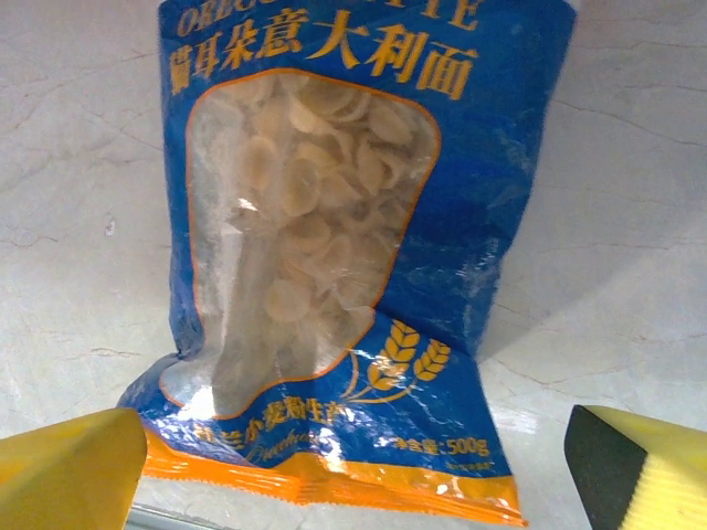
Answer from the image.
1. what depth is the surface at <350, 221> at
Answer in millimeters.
163 millimeters
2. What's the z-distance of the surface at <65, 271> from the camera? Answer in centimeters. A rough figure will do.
25 centimeters
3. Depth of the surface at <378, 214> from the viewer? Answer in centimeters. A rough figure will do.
16 centimeters
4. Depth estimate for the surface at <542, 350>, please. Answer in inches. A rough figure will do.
8 inches
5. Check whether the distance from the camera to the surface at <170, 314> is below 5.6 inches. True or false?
False
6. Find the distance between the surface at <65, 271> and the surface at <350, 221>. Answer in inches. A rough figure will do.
7 inches
